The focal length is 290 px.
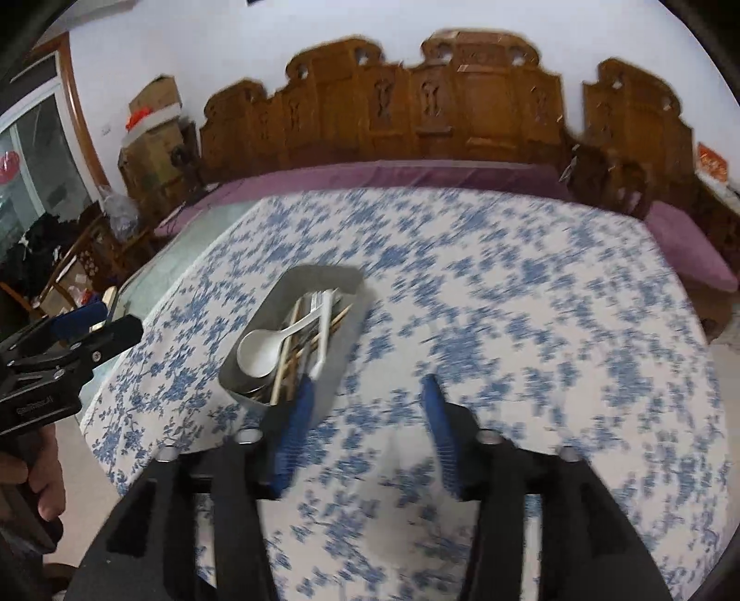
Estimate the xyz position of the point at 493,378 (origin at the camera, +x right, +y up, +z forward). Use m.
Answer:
(0.137, -0.073, 0.284)

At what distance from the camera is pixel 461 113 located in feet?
3.149

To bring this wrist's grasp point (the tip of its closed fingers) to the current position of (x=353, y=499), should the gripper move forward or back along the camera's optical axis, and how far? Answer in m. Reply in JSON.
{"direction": "forward", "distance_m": 0.093}

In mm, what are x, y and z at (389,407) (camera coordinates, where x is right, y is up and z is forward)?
(22, -100, 285)

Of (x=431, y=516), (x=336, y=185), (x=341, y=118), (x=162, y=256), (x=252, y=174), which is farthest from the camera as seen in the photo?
(x=252, y=174)

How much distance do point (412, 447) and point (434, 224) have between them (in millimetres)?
405

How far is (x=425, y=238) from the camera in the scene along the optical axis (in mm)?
486

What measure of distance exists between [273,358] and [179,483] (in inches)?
11.92

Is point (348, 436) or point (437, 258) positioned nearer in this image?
point (348, 436)

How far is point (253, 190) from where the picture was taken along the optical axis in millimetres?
1279

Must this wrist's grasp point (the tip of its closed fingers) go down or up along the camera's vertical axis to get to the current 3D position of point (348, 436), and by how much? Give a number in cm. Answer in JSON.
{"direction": "down", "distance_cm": 9.0}

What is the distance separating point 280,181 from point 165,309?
39.24 inches

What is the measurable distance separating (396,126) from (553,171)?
0.719 meters

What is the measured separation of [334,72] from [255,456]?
5.019 ft

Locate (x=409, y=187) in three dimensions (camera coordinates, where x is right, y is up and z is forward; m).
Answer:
(0.145, 0.441, 0.933)

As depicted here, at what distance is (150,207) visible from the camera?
1.315 meters

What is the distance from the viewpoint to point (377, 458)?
249mm

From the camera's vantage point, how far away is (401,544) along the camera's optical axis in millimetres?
185

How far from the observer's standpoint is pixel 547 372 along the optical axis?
0.893ft

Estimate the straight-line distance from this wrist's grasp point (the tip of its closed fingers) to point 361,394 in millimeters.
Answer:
181

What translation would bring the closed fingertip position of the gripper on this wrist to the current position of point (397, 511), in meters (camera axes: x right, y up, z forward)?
(0.025, -0.142, 0.080)

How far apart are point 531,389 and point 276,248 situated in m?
0.516

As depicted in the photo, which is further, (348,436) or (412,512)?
(348,436)

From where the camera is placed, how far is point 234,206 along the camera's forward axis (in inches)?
32.15

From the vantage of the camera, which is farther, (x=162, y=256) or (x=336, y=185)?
(x=336, y=185)

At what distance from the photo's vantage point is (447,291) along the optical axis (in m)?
0.388

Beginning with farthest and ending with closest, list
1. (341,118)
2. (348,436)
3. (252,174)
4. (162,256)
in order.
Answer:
(252,174)
(341,118)
(162,256)
(348,436)
